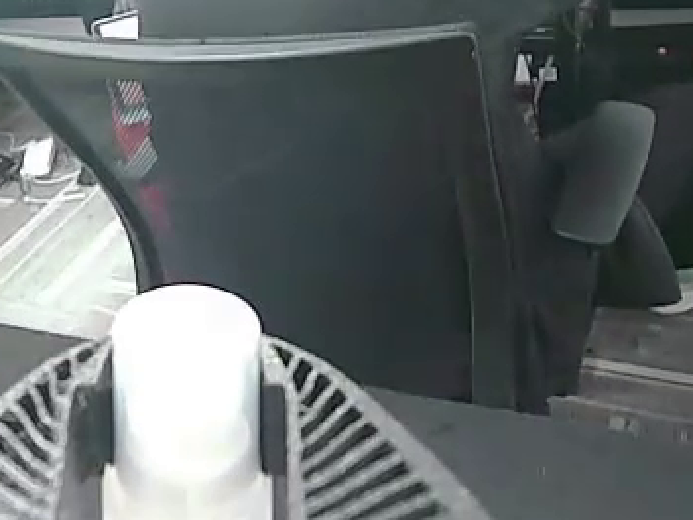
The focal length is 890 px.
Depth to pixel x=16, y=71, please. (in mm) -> 691
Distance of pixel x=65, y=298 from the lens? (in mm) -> 1760
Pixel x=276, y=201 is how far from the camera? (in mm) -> 686
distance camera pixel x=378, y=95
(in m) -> 0.588
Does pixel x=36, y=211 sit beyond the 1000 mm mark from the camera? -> yes
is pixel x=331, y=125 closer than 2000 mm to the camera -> yes
